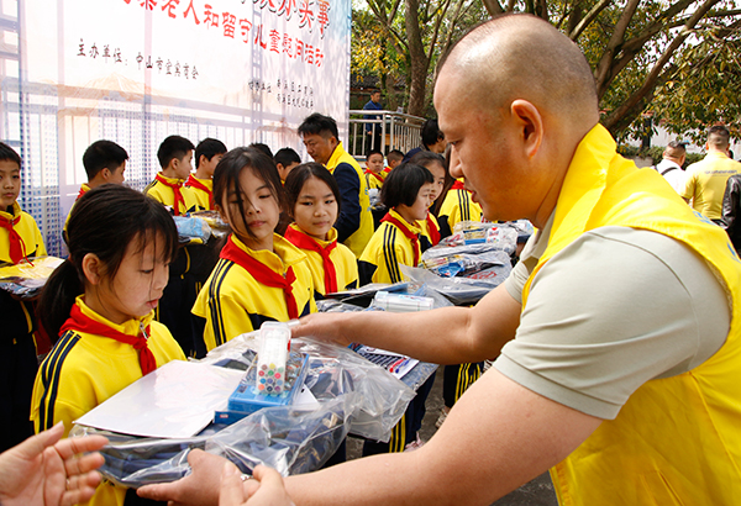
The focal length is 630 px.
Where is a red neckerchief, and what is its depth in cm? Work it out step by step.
Location: (113, 333)
Edge pixels: (69, 315), (156, 360)
Size in pixels = sqrt((156 - 69)^2 + (360 - 315)^2) = 98 px
Actual size: about 15.6 cm
Distance = focal length * actual size / size in pixels = 630 * 15.6 / 98 = 100.3 cm
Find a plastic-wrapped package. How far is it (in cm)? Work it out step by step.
Location: (273, 426)
Edge pixels: (103, 468), (434, 367)
Size in pixels = sqrt((434 - 103)^2 + (468 - 367)^2) = 346 px
Actual size: about 43.8 cm
Distance = focal length * actual size / size in pixels = 630 * 43.8 / 346 = 79.8 cm
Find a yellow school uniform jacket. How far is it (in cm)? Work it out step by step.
Location: (250, 295)
Edge pixels: (205, 319), (306, 262)
Size in pixels = sqrt((306 - 205)^2 + (319 - 262)^2) = 116 px
Actual size: about 24.6 cm
Distance = focal length * actual size / size in pixels = 630 * 24.6 / 116 = 133.6 cm
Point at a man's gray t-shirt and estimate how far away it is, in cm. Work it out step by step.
Location: (613, 317)
Edge pixels: (502, 349), (721, 285)
Size in pixels = sqrt((721 - 502)^2 + (349 - 285)^2) = 228 px
Actual size: about 23.2 cm
Distance = focal length * actual size / size in pixels = 630 * 23.2 / 228 = 64.1 cm
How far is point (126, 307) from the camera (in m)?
1.03
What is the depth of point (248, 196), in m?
1.42
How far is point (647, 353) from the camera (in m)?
0.64
